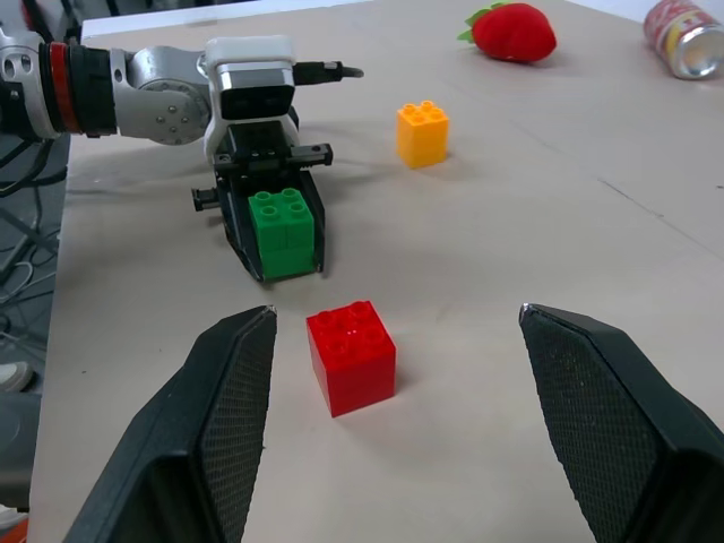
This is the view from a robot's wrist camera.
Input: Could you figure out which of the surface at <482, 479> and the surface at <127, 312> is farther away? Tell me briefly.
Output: Looks like the surface at <127, 312>.
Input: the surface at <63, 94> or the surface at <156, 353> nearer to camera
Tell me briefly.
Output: The surface at <156, 353>, I think.
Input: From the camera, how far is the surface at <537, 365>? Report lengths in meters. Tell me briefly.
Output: Somewhere near 0.097 m.
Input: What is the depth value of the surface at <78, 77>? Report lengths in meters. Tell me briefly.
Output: Around 0.280 m.
